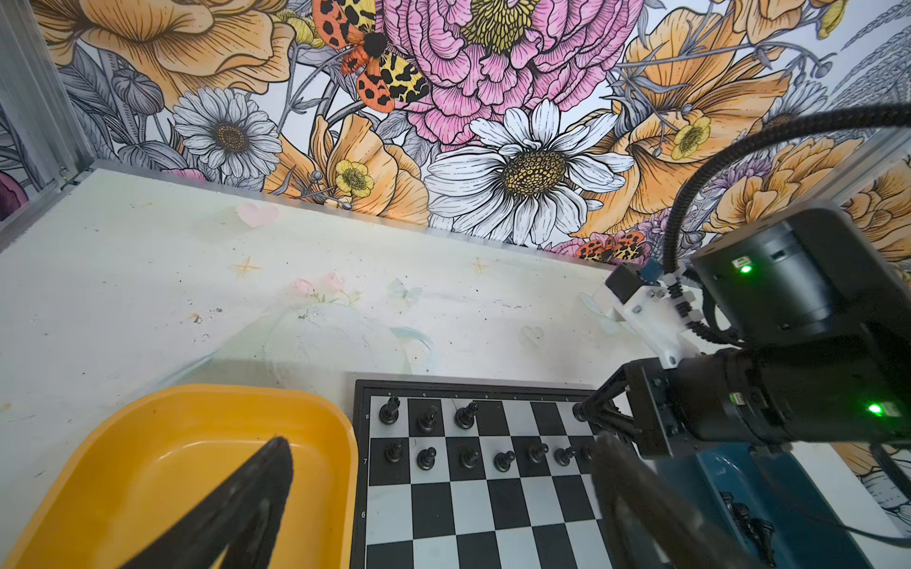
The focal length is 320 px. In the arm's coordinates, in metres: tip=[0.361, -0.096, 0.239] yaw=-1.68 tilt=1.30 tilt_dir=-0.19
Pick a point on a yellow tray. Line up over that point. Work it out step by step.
Yellow tray: at (147, 433)
Where the gripper would land: below the picture
Gap right in the picture: about -0.156 m
Gap up in the picture: about 0.061 m
Picture right, in the arm's axes = (cos(yaw), sin(yaw)) = (cos(-1.68), sin(-1.68)) = (-0.109, -0.994)
Picture up, in the arm's axes = (-sin(yaw), cos(yaw)) = (0.994, -0.109)
Move = gap right * picture right + gap up * picture up = -0.156 * (-0.109, -0.994) + 0.061 * (0.994, -0.109) = (0.078, 0.148) m
Goal = tip + move = (0.361, -0.096) + (0.078, 0.148) = (0.439, 0.052) m
Length of the move = sqrt(0.078^2 + 0.148^2) = 0.167 m
Lined up to begin with (within 0.02 m)? 0.167 >= 0.02, so no
